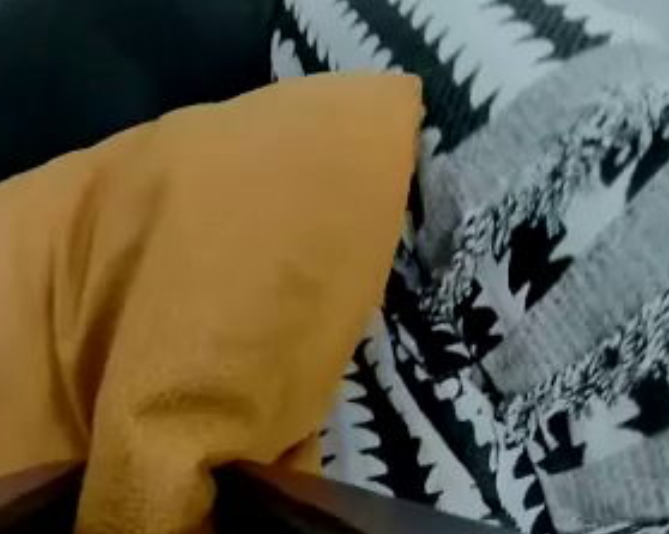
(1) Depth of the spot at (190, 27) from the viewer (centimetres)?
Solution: Depth: 27.7 cm.
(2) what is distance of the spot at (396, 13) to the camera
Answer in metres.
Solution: The depth is 0.216 m.
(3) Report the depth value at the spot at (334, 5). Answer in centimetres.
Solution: It's 25.2 cm away.
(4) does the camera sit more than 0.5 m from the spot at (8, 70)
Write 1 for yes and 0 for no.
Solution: 0
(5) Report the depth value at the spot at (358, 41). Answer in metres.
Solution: 0.236 m, roughly.
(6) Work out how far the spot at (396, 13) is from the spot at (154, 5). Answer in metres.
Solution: It comes to 0.205 m.
